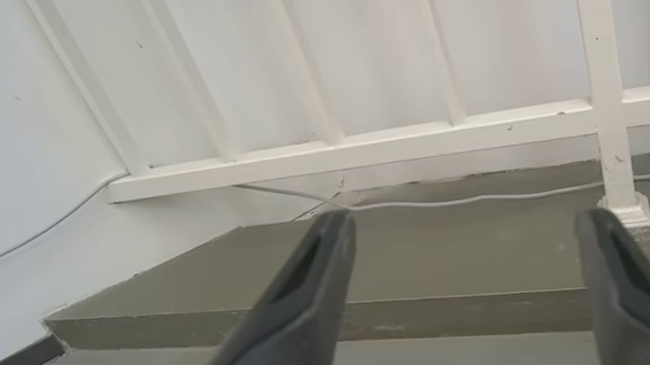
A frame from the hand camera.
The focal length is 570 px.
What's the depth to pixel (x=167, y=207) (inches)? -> I'd say 45.1 inches.
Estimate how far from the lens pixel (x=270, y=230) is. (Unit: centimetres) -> 115.6 centimetres from the camera.
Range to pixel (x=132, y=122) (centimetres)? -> That's 106.8 centimetres.
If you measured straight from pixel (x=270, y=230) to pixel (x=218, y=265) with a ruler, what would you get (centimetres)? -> Somewhere around 12.4 centimetres.
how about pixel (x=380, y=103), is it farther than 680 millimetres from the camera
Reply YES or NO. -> YES
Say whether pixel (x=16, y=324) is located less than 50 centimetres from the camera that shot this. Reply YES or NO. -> NO
